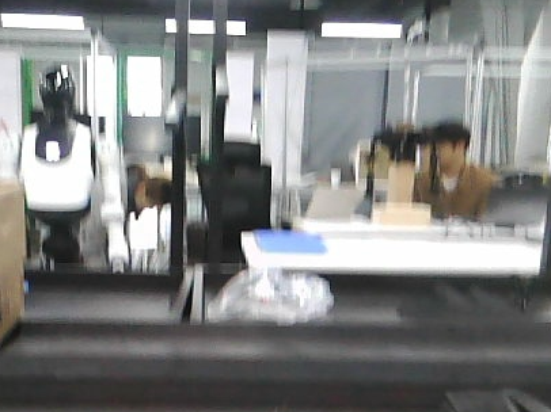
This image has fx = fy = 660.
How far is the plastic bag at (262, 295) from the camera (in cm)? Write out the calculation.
Physical size ≈ 26.8 cm
Opposite edges: (219, 294), (333, 298)
Size in pixels = √((333 − 219)² + (298 − 294)²) = 114 px
Depth = focal length × physical size ÷ size in pixels = 660 × 26.8 ÷ 114 = 155.2 cm
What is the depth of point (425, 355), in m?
0.909
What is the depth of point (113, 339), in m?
1.098
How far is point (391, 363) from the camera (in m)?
0.899
